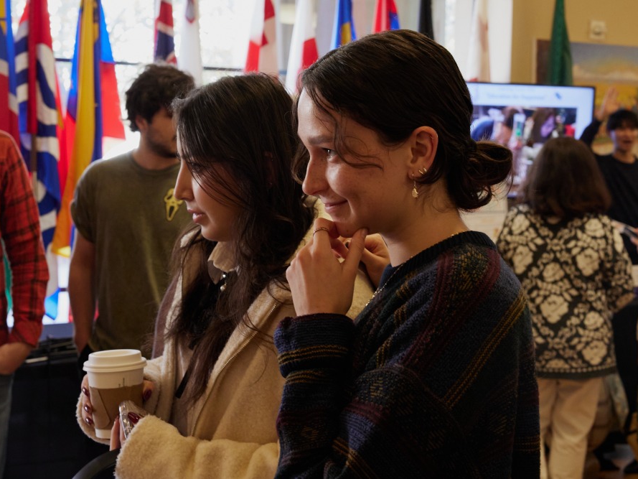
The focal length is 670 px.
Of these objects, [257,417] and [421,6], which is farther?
[421,6]

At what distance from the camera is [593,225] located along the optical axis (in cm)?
297

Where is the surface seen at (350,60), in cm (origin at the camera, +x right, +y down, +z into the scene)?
(4, -25, 93)

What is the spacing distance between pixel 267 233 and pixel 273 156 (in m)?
0.15

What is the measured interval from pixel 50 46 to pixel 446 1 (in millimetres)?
2636

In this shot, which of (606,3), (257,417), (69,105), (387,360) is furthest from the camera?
(606,3)

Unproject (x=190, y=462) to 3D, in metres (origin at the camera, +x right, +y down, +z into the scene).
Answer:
(-0.22, 0.39, 1.17)

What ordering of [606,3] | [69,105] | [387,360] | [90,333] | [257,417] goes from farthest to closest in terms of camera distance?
[606,3] → [69,105] → [90,333] → [257,417] → [387,360]

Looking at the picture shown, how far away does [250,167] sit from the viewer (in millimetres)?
1280

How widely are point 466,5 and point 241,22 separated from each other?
1501mm

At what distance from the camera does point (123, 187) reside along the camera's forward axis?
2.65m

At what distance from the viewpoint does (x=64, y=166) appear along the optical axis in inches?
136

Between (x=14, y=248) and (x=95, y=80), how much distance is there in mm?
1363

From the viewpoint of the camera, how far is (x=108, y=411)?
4.44 ft

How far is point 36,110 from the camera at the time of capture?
3.30 metres

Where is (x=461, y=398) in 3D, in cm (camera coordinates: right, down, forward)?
(18, 20, 83)

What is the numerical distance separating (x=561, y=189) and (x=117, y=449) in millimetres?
2341

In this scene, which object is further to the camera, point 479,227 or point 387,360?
point 479,227

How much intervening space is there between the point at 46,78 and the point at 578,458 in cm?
321

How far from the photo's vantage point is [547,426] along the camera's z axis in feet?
11.0

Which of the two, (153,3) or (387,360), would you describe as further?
(153,3)

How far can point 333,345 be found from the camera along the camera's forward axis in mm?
901

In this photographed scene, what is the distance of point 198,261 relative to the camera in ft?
5.12
